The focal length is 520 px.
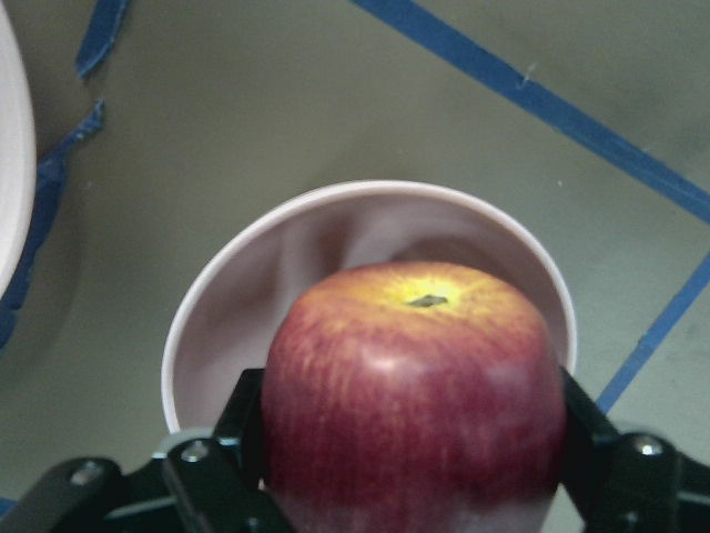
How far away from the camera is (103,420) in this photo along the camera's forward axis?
0.20 meters

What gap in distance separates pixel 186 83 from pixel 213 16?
0.072ft

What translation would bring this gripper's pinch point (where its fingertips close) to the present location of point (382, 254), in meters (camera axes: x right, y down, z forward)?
(-0.005, -0.042, 0.029)

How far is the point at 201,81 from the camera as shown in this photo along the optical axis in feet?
0.54

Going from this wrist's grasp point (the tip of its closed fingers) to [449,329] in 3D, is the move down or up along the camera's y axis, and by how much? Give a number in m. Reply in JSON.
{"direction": "up", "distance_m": 0.024}

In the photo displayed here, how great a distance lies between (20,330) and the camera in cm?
18.4

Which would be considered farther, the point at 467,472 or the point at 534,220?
the point at 534,220

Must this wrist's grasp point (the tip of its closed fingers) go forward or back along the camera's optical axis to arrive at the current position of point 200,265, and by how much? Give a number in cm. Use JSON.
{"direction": "forward", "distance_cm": 2.7}

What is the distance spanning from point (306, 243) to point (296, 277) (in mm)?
14

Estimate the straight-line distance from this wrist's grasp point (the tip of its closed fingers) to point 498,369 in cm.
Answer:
5.0

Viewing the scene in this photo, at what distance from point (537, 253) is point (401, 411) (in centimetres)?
11.3

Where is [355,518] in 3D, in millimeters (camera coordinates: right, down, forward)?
(-2, 54, 110)

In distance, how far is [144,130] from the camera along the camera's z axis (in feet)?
0.55

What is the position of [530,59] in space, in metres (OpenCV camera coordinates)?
(0.057, -0.070, 0.176)

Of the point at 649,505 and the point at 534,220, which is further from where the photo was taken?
the point at 534,220

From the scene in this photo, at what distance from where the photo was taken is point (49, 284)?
18.0cm

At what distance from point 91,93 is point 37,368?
10.2 centimetres

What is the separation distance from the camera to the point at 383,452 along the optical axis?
10.8 cm

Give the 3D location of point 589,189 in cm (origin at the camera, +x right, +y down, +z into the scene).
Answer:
(8.6, -2.9, 19.7)

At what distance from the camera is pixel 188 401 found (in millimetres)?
184

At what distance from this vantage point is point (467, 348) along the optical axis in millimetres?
116

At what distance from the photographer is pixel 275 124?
17.2cm

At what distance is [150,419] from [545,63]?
0.650ft

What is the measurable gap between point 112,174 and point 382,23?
0.10 meters

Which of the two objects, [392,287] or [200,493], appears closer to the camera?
[200,493]

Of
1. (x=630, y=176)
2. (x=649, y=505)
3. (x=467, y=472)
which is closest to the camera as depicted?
(x=649, y=505)

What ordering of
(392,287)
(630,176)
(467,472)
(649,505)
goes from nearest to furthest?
(649,505), (467,472), (392,287), (630,176)
